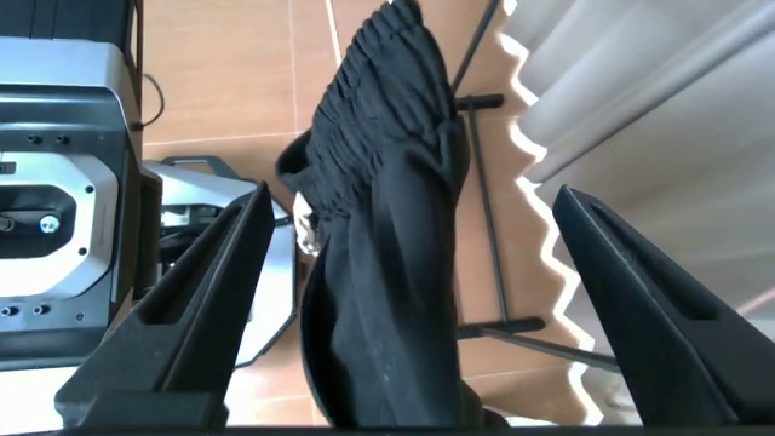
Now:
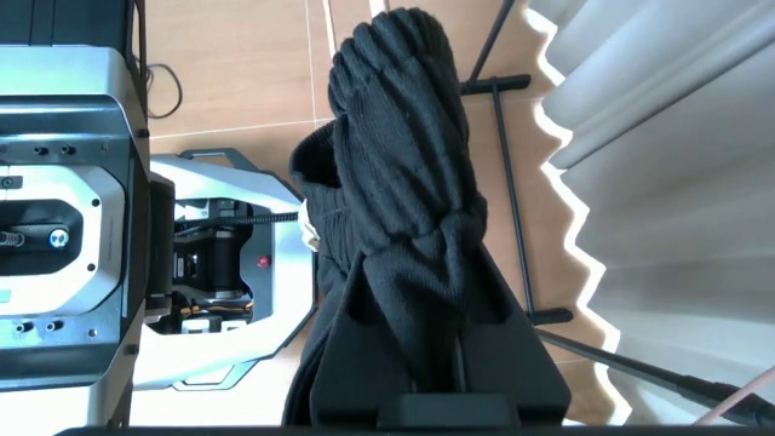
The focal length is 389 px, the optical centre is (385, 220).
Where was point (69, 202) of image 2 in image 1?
[63, 188]
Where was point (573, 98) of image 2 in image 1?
[546, 116]
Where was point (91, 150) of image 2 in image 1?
[86, 141]
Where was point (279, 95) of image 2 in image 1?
[262, 106]
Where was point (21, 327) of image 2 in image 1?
[7, 310]
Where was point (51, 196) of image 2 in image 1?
[45, 182]
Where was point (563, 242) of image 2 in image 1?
[539, 254]
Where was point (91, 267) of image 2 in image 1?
[82, 251]
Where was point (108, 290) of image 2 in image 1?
[98, 274]
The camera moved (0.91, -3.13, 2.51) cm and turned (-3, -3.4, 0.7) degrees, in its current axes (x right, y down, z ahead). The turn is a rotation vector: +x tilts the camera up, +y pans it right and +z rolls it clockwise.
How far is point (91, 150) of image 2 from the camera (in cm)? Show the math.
Same point in image 1: (86, 141)
Lens distortion: small
With the camera's turn undone = (86, 141) rotated by (3, 3.4, -0.7) degrees = (117, 127)
Parallax in x = 117 − 91 = 26 px
Pixels from centre = 117 − 385 = -268 px
Depth = (focal length × move right − pixels from centre × move ahead) / parallax = (389 × 0.91 − (-268) × 2.51) / 26 = (353.99 − (-672.68)) / 26 = 1026.67 / 26 = 39.5 cm
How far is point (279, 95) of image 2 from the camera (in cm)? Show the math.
Same point in image 1: (262, 106)
Lens distortion: small
With the camera's turn undone = (262, 106) rotated by (3, 3.4, -0.7) degrees = (284, 87)
Parallax in y = 87 − 95 = -8 px, too small to triangulate
Depth ≈ 130.4 cm
